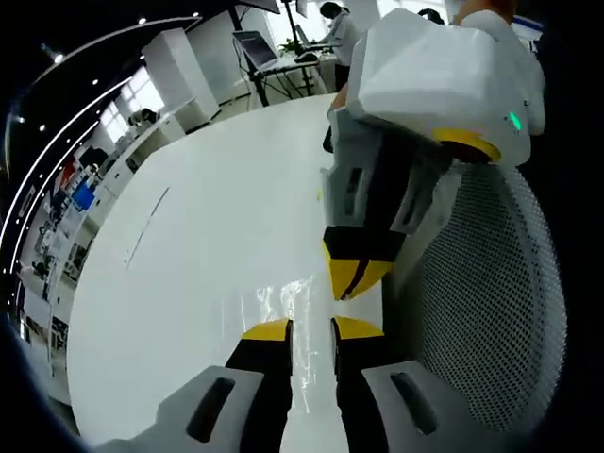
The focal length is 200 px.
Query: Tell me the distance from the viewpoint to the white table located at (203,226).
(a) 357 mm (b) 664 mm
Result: (a)
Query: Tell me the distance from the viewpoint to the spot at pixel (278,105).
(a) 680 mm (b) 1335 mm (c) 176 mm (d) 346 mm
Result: (a)
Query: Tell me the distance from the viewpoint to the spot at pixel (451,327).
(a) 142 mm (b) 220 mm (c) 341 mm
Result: (a)
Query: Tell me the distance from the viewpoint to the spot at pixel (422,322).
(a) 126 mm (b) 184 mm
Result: (b)
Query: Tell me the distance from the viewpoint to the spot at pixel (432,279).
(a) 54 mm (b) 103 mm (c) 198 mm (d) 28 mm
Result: (c)
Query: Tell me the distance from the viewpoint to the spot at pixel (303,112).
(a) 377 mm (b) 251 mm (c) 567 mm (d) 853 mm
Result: (c)
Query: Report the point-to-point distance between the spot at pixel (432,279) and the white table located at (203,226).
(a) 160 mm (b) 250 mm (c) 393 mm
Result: (c)
